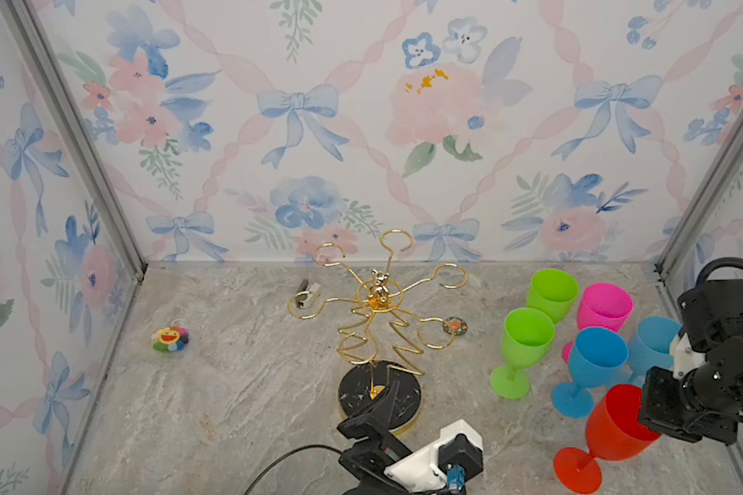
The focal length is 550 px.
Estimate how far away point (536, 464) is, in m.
0.94
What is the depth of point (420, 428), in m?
0.99
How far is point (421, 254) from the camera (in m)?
1.25
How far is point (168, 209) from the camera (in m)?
1.16
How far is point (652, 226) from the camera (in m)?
1.20
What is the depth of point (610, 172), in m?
1.10
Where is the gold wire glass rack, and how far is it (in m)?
(390, 347), 0.869 m
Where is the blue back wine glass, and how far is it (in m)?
(599, 359), 0.886 m
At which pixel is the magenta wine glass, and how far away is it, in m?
(601, 304), 1.002 m
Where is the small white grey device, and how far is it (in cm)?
(306, 288), 116.7 cm
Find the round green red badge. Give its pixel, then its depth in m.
(457, 327), 1.122 m
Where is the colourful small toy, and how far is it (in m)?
(173, 338), 1.086 m
